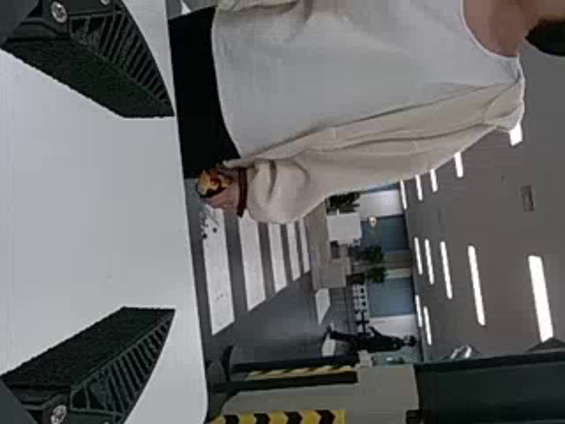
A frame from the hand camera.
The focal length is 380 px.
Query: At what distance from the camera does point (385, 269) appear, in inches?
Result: 360.5 in.
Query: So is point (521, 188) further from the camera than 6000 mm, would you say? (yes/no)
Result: No.
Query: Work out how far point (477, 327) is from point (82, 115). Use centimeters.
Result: 699.2 cm.
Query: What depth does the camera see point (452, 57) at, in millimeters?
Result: 700 mm.
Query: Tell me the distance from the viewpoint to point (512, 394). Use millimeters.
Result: 1339 mm.
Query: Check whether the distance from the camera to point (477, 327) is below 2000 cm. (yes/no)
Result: Yes.
